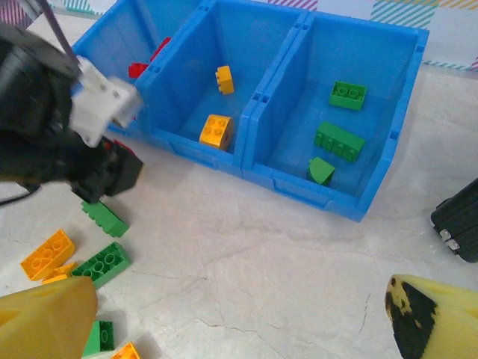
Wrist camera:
[request] Seen by the camera, which item is not farther right, the green lego @ [347, 95] or the green brick @ [98, 212]?
[reply] the green brick
[request] Which vertical edge of the frame is not the closest one to the green lego @ [347, 95], left or right?
[reply] left
[request] Is the statement that the blue bin @ [374, 55] outsizes the green lego @ [347, 95] in real life untrue?
[reply] no
[request] If a gripper carried one of them right in front of its camera, which would leave more of the scene visible, the blue bin @ [374, 55] or the green lego @ [347, 95]?
[reply] the green lego
